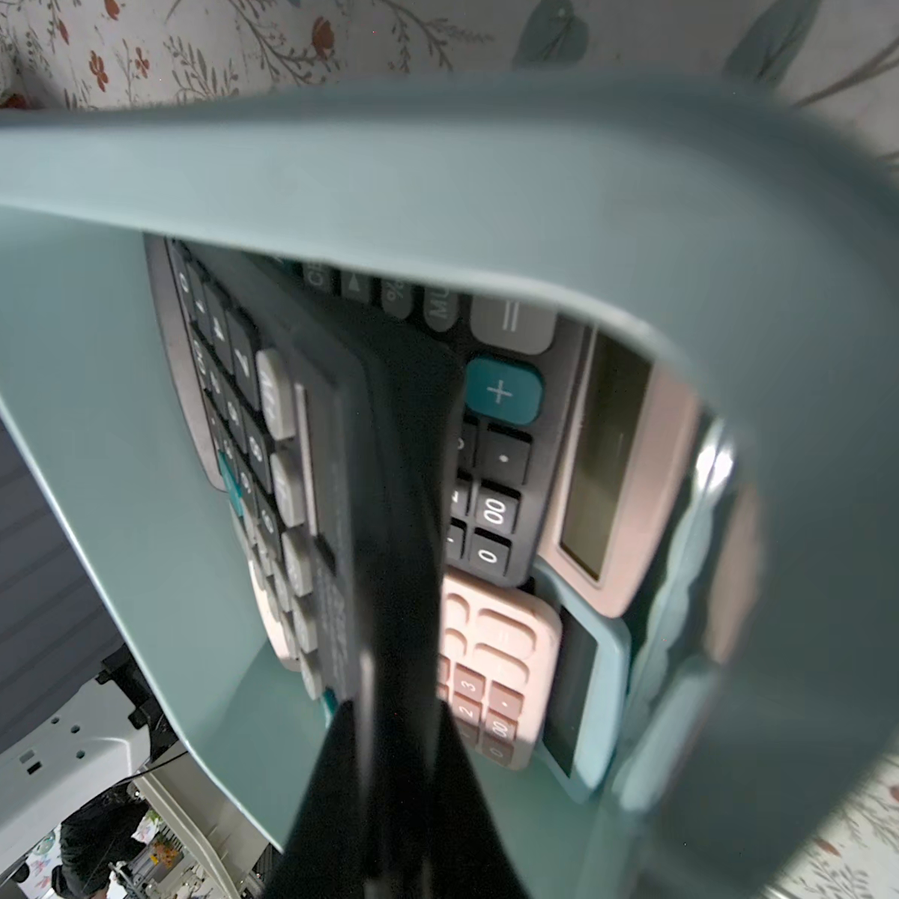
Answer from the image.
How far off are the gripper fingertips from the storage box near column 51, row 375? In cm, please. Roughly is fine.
15 cm.
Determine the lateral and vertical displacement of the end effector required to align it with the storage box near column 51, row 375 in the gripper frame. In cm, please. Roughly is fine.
Left by 12 cm / up by 3 cm.
